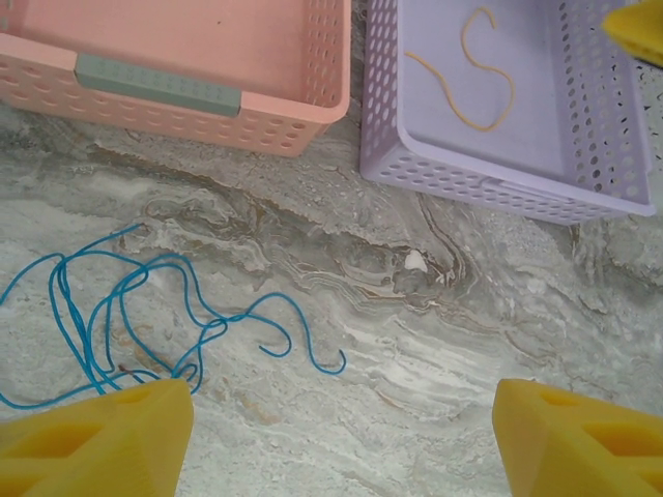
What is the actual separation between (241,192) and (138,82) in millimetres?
108

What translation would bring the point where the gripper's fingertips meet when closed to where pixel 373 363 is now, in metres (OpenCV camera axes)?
(0.026, 0.051, 0.212)

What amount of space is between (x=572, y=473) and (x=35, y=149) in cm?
31.3

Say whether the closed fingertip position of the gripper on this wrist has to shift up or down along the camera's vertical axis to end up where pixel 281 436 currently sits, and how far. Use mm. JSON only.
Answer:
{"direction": "down", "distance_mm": 90}

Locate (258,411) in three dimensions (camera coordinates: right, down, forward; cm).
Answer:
(-5.2, 10.7, 26.7)

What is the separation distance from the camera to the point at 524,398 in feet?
0.260

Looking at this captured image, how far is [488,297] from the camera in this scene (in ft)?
1.176

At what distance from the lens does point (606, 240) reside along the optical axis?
435 millimetres

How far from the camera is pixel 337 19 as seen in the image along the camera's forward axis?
0.274m

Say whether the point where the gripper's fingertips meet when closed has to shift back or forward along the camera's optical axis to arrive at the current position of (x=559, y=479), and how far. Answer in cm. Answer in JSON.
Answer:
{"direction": "back", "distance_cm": 2.6}

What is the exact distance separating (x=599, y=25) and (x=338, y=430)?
47.0 cm

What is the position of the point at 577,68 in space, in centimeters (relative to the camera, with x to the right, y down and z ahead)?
(26.0, -19.4, 43.3)

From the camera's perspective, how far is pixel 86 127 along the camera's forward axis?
26.8 cm

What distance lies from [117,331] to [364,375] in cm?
16.9

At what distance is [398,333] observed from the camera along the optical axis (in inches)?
12.51

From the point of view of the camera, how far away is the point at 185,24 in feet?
1.010

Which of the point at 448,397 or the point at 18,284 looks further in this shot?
the point at 448,397

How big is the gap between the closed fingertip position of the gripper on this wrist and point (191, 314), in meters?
0.199

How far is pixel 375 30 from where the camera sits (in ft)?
1.114

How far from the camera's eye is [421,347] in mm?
323

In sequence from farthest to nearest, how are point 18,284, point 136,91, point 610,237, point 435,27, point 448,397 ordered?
point 610,237 > point 435,27 > point 448,397 > point 18,284 > point 136,91

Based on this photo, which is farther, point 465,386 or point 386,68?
point 465,386

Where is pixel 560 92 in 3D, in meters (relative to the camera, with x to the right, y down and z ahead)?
(0.249, -0.174, 0.447)

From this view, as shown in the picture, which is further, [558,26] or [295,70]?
[558,26]

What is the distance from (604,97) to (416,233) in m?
0.245

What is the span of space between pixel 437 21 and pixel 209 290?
0.350m

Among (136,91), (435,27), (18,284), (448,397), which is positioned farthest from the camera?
(435,27)
